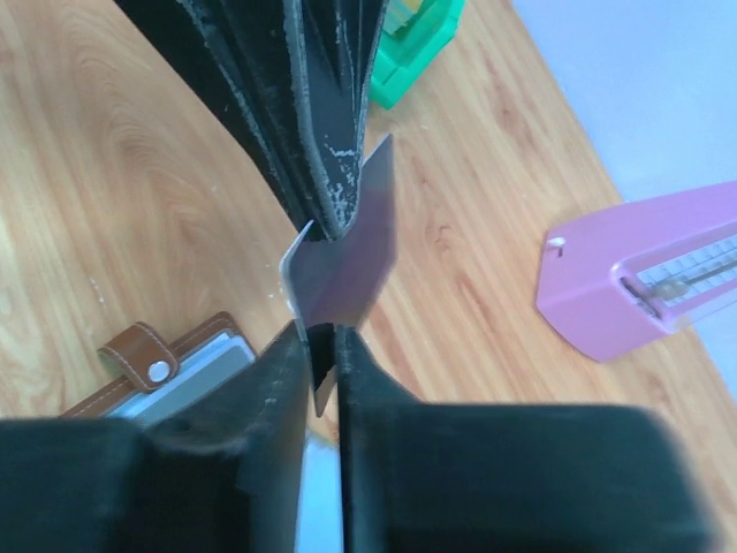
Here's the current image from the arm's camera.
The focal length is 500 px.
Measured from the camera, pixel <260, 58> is 9.8 cm away.
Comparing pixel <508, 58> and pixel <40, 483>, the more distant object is pixel <508, 58>.
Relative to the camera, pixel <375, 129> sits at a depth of 38.3 cm.
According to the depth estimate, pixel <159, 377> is 21.2 cm from the camera.
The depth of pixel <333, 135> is 11.6 cm.
